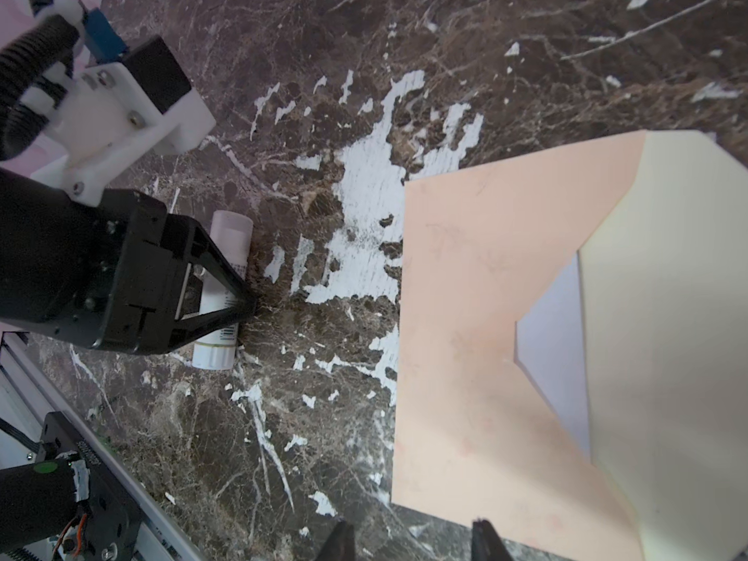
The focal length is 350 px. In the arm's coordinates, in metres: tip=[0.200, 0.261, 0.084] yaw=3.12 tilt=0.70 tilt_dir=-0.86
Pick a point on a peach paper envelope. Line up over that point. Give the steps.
Peach paper envelope: at (481, 322)
Going straight down, the gripper lands at: (488, 434)
Offset right in the picture ≈ -0.004 m
Offset up in the picture ≈ 0.048 m
Picture right, in the arm's axes = (cos(yaw), sin(yaw)) = (cos(3.12), sin(3.12)) = (-1.000, 0.022)
Picture up, in the arm's axes = (-sin(yaw), cos(yaw)) = (-0.022, -1.000)
Move = offset right × picture right + offset up × picture up = -0.004 × (-1.000, 0.022) + 0.048 × (-0.022, -1.000) = (0.003, -0.048) m
New position = tip + move = (0.200, 0.261) + (0.003, -0.048) = (0.203, 0.213) m
Distance to move = √(0.003² + (-0.048)²) = 0.048 m
Lined up before moving (within 0.02 m)? 0.048 ≥ 0.02, so no
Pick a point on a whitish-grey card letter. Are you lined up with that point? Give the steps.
Whitish-grey card letter: at (554, 345)
Going straight down, the gripper lands at: (488, 434)
Offset right in the picture ≈ 0.028 m
Offset up in the picture ≈ 0.039 m
Picture right, in the arm's axes = (cos(yaw), sin(yaw)) = (cos(3.12), sin(3.12)) = (-1.000, 0.022)
Picture up, in the arm's axes = (-sin(yaw), cos(yaw)) = (-0.022, -1.000)
Move = offset right × picture right + offset up × picture up = 0.028 × (-1.000, 0.022) + 0.039 × (-0.022, -1.000) = (-0.029, -0.038) m
New position = tip + move = (0.200, 0.261) + (-0.029, -0.038) = (0.171, 0.223) m
Distance to move = √((-0.029)² + (-0.038)²) = 0.048 m
Lined up (within 0.02 m)? 0.048 ≥ 0.02, so no
